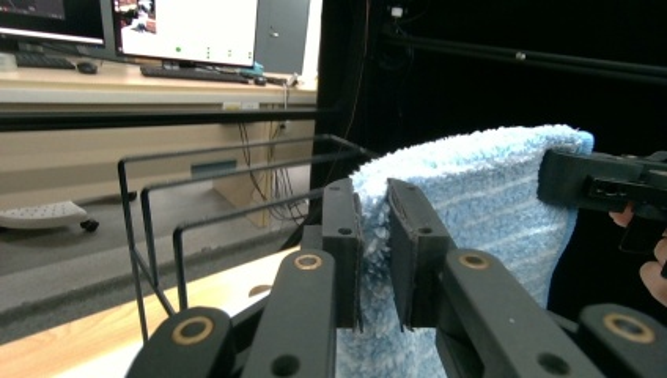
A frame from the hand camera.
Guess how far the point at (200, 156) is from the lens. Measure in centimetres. Approximately 147.7 centimetres.
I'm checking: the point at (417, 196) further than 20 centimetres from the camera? no
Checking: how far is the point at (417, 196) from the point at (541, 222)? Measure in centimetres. Around 10.8 centimetres.
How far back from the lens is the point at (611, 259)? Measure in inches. The point at (611, 259) sits about 39.4 inches away.
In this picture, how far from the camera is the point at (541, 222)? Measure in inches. It's about 6.6 inches away.
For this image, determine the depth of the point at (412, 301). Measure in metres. I'd estimate 0.080 metres.
